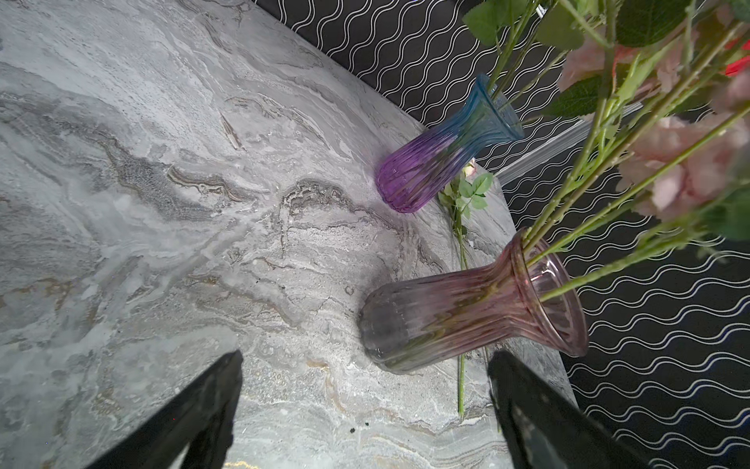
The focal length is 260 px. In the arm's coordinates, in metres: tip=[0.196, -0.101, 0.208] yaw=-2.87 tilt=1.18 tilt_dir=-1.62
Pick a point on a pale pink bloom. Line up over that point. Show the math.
Pale pink bloom: pixel (662, 145)
Where the gripper would land: (229, 396)
Gap right in the picture ≈ 0.165 m
Gap up in the picture ≈ 0.126 m
Picture right, in the arm's axes = (cos(yaw), sin(yaw)) = (cos(-2.87), sin(-2.87)) = (-0.963, -0.268)
Picture up, in the arm's axes = (-sin(yaw), cos(yaw)) = (0.268, -0.963)
Move = gap right * picture right + gap up * picture up = 0.165 * (-0.963, -0.268) + 0.126 * (0.268, -0.963) = (-0.125, -0.166) m
Target = tip + move = (0.196, -0.101) + (-0.125, -0.166) = (0.071, -0.267) m
Length of the move = sqrt((-0.125)^2 + (-0.166)^2) = 0.208 m
Lined up before moving (within 0.02 m)? 0.208 >= 0.02, so no
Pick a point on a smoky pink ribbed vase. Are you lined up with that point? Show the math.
Smoky pink ribbed vase: pixel (431, 318)
Where the gripper would land: (229, 396)
Gap right in the picture ≈ 0.146 m
Gap up in the picture ≈ 0.061 m
Picture right, in the arm's axes = (cos(yaw), sin(yaw)) = (cos(-2.87), sin(-2.87)) = (-0.963, -0.268)
Picture up, in the arm's axes = (-sin(yaw), cos(yaw)) = (0.268, -0.963)
Move = gap right * picture right + gap up * picture up = 0.146 * (-0.963, -0.268) + 0.061 * (0.268, -0.963) = (-0.124, -0.098) m
Target = tip + move = (0.196, -0.101) + (-0.124, -0.098) = (0.072, -0.199) m
Length of the move = sqrt((-0.124)^2 + (-0.098)^2) = 0.158 m
Lined up (within 0.02 m)? 0.158 >= 0.02, so no
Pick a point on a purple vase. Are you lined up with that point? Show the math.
Purple vase: pixel (418, 170)
Where the gripper would land: (229, 396)
Gap right in the picture ≈ 0.179 m
Gap up in the picture ≈ 0.288 m
Picture right, in the arm's axes = (cos(yaw), sin(yaw)) = (cos(-2.87), sin(-2.87)) = (-0.963, -0.268)
Picture up, in the arm's axes = (-sin(yaw), cos(yaw)) = (0.268, -0.963)
Move = gap right * picture right + gap up * picture up = 0.179 * (-0.963, -0.268) + 0.288 * (0.268, -0.963) = (-0.095, -0.325) m
Target = tip + move = (0.196, -0.101) + (-0.095, -0.325) = (0.101, -0.426) m
Length of the move = sqrt((-0.095)^2 + (-0.325)^2) = 0.339 m
Lined up (within 0.02 m)? 0.339 >= 0.02, so no
